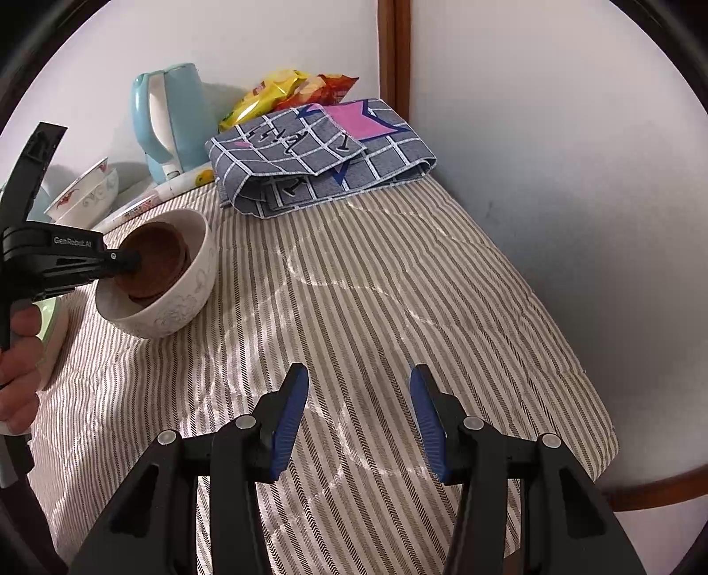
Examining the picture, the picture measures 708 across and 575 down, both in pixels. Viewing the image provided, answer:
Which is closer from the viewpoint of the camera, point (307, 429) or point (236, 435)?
point (236, 435)

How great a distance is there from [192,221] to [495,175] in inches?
15.59

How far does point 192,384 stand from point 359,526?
150 mm

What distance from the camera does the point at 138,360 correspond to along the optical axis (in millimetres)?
177

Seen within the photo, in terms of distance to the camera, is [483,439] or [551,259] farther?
[551,259]

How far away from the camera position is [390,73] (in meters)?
0.419

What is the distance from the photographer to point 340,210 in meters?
0.279

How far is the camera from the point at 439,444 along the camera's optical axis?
0.239 feet

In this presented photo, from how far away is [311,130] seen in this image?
0.990ft

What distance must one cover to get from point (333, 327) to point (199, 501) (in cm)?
16.2

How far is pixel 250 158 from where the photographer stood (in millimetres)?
255

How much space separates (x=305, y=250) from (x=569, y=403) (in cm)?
25.9

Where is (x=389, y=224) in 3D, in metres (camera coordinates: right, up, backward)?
(0.029, 0.076, -0.263)

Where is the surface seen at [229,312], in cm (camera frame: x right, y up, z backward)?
(-10.6, -1.0, -20.5)

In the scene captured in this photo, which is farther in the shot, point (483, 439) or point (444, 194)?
point (444, 194)

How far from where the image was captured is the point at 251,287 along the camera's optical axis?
22.0 cm

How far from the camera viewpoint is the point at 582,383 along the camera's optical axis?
15.9 centimetres

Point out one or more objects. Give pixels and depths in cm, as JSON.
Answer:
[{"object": "brown bowls", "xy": [155, 261], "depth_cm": 17.9}]
